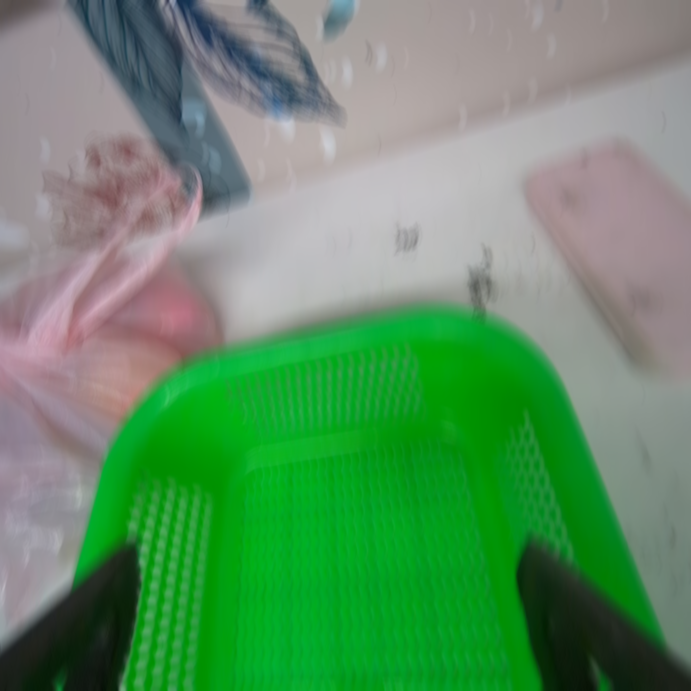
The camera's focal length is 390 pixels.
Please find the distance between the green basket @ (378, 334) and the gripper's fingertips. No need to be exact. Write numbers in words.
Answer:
one hundred fifty-five millimetres
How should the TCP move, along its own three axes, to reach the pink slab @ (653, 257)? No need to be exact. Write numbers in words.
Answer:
right by two hundred thirty-seven millimetres, then up by eleven millimetres, then forward by two hundred twelve millimetres
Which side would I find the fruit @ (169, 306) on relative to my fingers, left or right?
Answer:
left
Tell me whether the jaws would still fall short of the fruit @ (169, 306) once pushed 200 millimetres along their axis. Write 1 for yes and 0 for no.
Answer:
1
